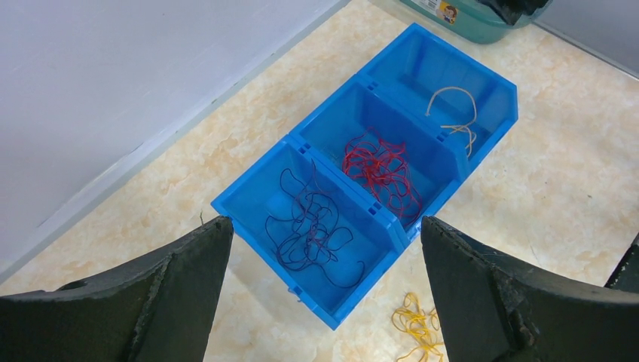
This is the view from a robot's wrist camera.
When pixel (599, 324) and pixel (362, 59) are compared by camera distance, the farther is pixel (362, 59).
The distance between the camera and pixel (569, 25) comes out to 69.3cm.
Measured from the camera, the closer of pixel (600, 243) and pixel (589, 99) is pixel (600, 243).
The Euclidean distance from pixel (8, 224) to pixel (600, 243) measures 95.5cm.
In camera coordinates, pixel (8, 224) has a depth of 51.7cm.
Looking through the camera, pixel (205, 36) is about 56.2cm away.
